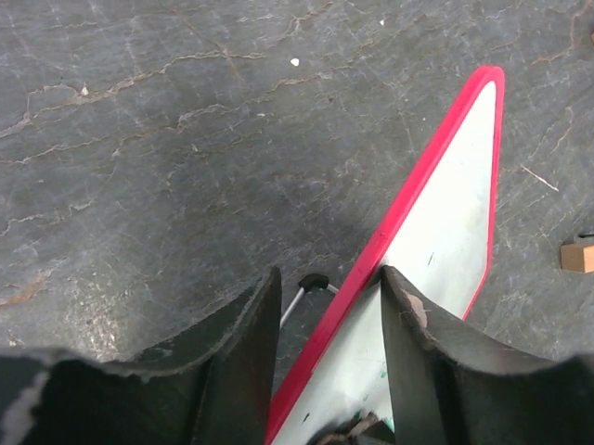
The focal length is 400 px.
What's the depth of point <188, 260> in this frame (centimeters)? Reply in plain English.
About 31.2 cm.
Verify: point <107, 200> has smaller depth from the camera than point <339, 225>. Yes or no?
Yes.
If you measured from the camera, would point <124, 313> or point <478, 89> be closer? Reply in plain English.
Point <478, 89> is the nearer one.
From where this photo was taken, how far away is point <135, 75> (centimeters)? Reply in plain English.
Looks like 29.8 cm.
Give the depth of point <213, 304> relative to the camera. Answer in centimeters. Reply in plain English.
It's about 31.8 cm away.
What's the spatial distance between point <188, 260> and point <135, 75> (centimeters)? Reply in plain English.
Just about 13.9 cm.
